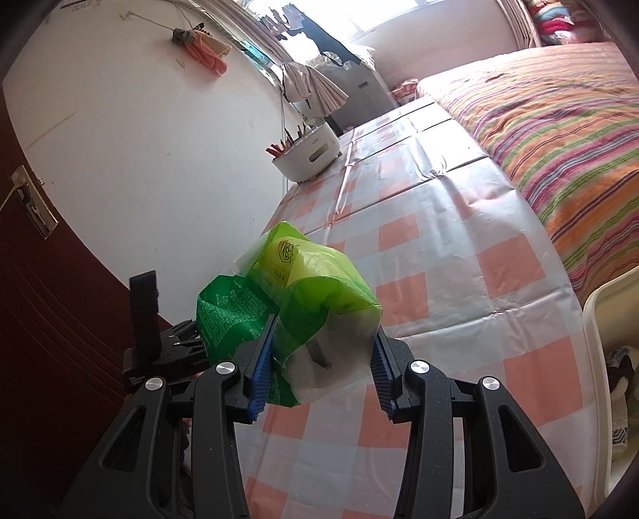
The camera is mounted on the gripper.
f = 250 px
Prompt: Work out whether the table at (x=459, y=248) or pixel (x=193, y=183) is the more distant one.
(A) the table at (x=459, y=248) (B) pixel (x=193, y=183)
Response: (B)

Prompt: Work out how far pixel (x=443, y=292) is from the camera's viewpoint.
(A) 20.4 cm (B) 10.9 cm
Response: (A)

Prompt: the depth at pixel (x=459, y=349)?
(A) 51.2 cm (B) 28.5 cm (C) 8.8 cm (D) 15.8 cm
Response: (D)

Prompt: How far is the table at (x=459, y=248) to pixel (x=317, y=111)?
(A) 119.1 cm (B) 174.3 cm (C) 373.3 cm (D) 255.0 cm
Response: (B)

